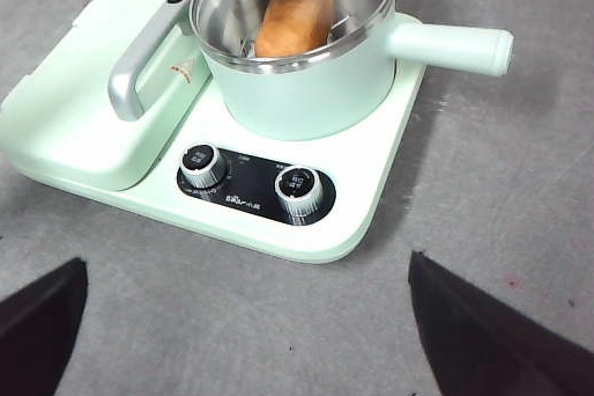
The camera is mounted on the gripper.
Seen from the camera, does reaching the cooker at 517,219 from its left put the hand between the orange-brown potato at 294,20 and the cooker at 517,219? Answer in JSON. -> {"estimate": "yes"}
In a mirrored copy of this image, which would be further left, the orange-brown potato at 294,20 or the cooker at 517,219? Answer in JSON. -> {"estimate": "the cooker"}
